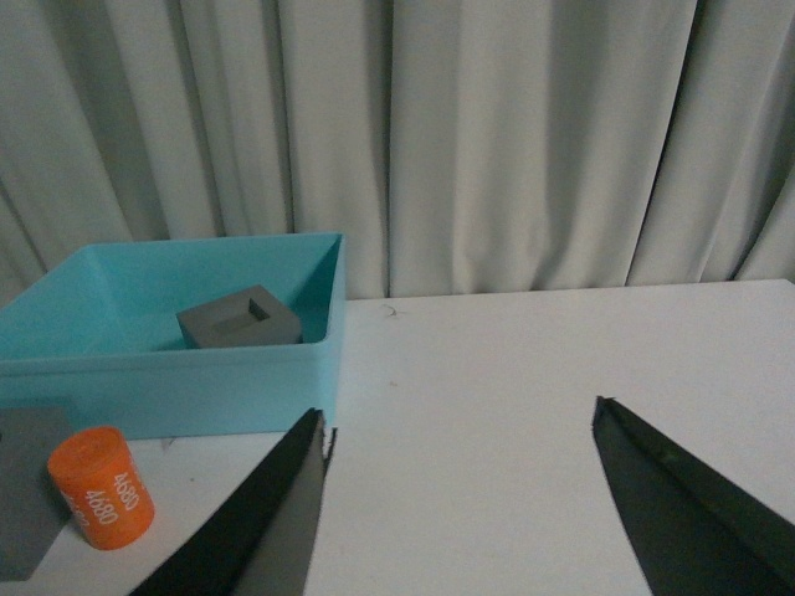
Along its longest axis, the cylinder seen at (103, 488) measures 9.2 centimeters.
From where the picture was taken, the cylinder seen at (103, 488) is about 33.1 centimeters away.
